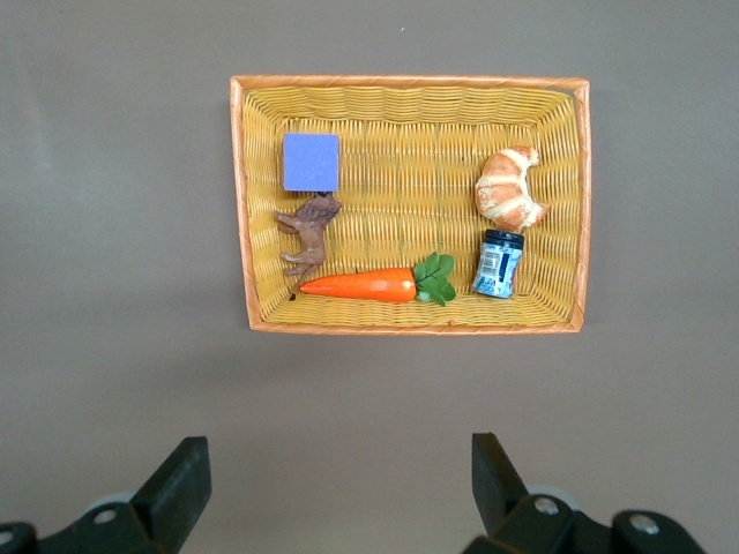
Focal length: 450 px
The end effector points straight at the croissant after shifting 0.163 metres right and 0.121 metres up.
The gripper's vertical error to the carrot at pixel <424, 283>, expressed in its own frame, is 0.010 metres up.
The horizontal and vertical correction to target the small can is 0.166 metres right and 0.048 metres up.
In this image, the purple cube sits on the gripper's left.
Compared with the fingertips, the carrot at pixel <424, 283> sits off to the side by 0.077 metres right.
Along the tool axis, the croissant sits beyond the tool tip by 0.364 metres.
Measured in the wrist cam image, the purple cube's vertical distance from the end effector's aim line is 0.156 metres up.
